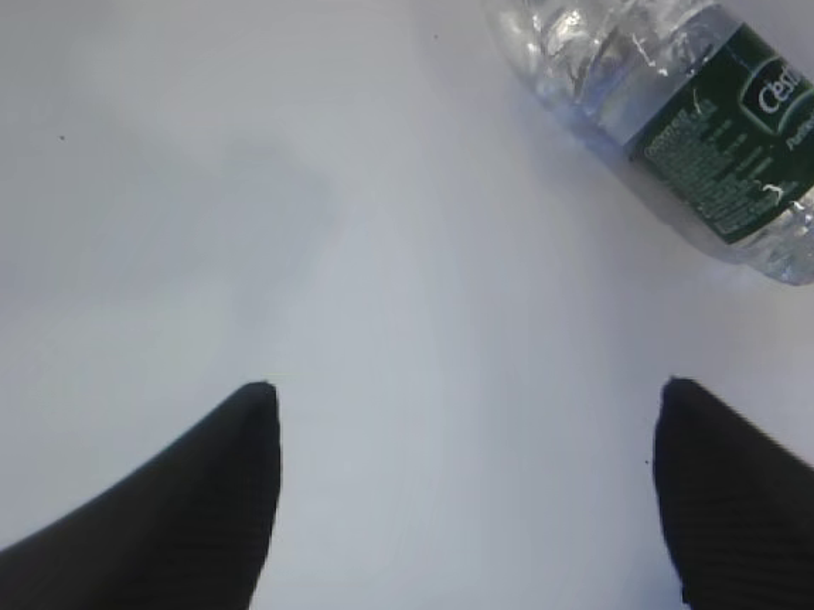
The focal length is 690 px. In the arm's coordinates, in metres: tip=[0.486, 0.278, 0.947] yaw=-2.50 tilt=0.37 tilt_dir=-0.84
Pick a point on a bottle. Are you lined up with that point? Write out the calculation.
Bottle: at (695, 115)
Going straight down, the gripper lands at: (474, 324)
Error right in the picture ≈ 0.073 m
Error up in the picture ≈ 0.076 m
Picture right, in the arm's axes = (cos(yaw), sin(yaw)) = (cos(-2.50), sin(-2.50)) = (-0.801, -0.598)
Picture up, in the arm's axes = (-sin(yaw), cos(yaw)) = (0.598, -0.801)
Move = error right × picture right + error up × picture up = 0.073 × (-0.801, -0.598) + 0.076 × (0.598, -0.801) = (-0.013, -0.105) m
Target = tip + move = (0.486, 0.278) + (-0.013, -0.105) = (0.473, 0.173) m
Length of the move = √((-0.013)² + (-0.105)²) = 0.106 m
Lined up (within 0.02 m)? 0.106 ≥ 0.02, so no
